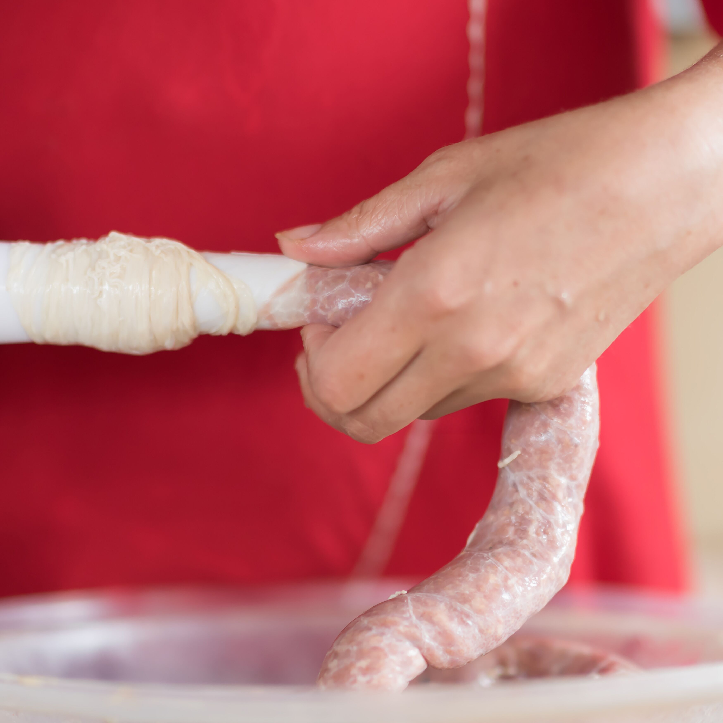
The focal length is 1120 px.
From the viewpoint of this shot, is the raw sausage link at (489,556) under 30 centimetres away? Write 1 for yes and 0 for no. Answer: 0
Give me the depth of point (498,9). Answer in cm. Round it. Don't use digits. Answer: Fifty-seven centimetres.
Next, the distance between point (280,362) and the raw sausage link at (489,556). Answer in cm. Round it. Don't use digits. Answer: Twenty-one centimetres.
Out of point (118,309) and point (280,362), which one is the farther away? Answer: Point (280,362).
